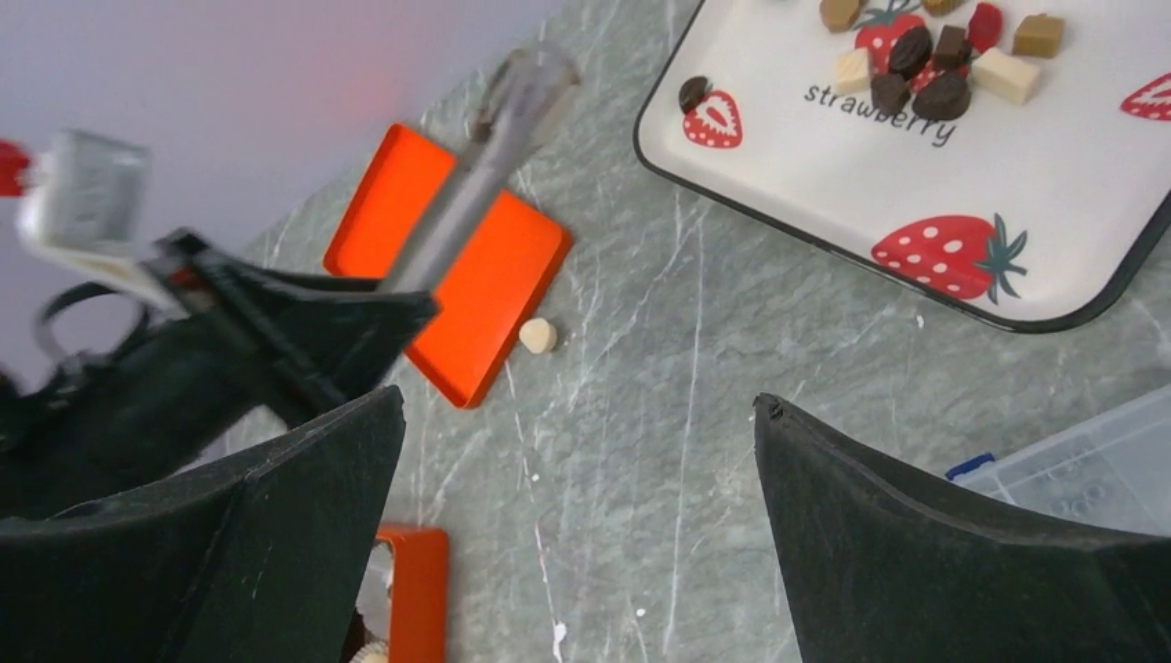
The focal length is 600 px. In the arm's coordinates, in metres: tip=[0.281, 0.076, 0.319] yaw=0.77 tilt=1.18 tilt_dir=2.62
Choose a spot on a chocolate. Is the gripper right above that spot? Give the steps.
Chocolate: pixel (941, 104)
Spot straight below the gripper: (847, 443)
Gap right in the image: about 0.081 m
Gap up in the image: about 0.216 m
Image right, in the arm's axes = (cos(yaw), sin(yaw)) = (cos(0.77), sin(0.77)) = (0.718, 0.696)
Image up, in the arm's axes = (-sin(yaw), cos(yaw)) = (-0.696, 0.718)
Move = gap right * image right + gap up * image up = 0.081 * (0.718, 0.696) + 0.216 * (-0.696, 0.718) = (-0.092, 0.211) m
New position = tip + move = (0.281, 0.076) + (-0.092, 0.211) = (0.189, 0.287) m
Length of the move = sqrt((-0.092)^2 + 0.211^2) = 0.230 m
Lined up (within 0.02 m)? 0.230 >= 0.02, so no
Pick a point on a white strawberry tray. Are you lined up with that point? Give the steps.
White strawberry tray: pixel (997, 206)
Spot straight below the gripper: (847, 443)
Gap right in the image: about 0.103 m
Gap up in the image: about 0.144 m
Image right, in the arm's axes = (cos(yaw), sin(yaw)) = (cos(0.77), sin(0.77)) = (0.718, 0.696)
Image up, in the arm's axes = (-sin(yaw), cos(yaw)) = (-0.696, 0.718)
Move = gap right * image right + gap up * image up = 0.103 * (0.718, 0.696) + 0.144 * (-0.696, 0.718) = (-0.026, 0.175) m
New position = tip + move = (0.281, 0.076) + (-0.026, 0.175) = (0.255, 0.251) m
Length of the move = sqrt((-0.026)^2 + 0.175^2) = 0.177 m
Lined up (within 0.02 m)? 0.177 >= 0.02, so no
